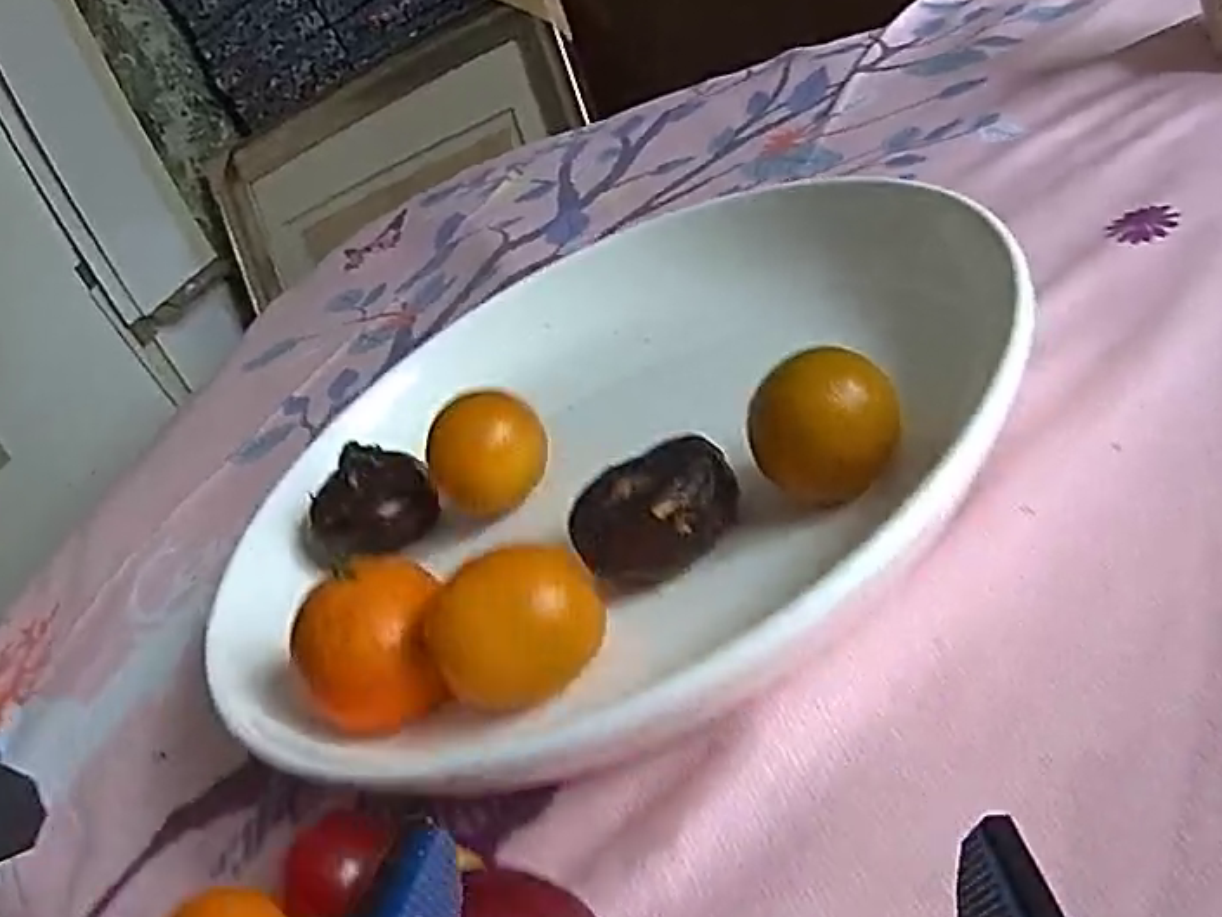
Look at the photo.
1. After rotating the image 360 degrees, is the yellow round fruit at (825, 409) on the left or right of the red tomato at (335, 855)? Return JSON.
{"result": "right"}
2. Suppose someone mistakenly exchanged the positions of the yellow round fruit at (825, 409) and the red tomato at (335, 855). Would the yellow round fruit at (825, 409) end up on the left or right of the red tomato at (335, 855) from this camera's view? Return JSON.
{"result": "left"}
